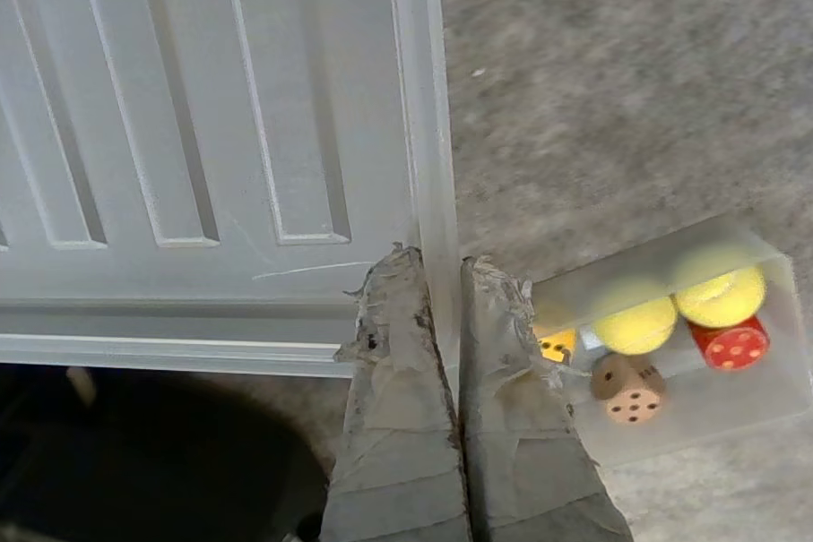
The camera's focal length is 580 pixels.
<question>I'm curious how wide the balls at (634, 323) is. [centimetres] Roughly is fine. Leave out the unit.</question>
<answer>6</answer>
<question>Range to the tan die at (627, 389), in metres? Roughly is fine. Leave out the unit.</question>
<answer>0.52</answer>
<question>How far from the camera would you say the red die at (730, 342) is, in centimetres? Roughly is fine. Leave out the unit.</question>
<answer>47</answer>
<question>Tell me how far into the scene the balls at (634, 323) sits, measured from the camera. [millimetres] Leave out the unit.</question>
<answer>459</answer>
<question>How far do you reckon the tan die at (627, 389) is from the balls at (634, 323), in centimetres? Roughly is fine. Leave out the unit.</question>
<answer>8</answer>
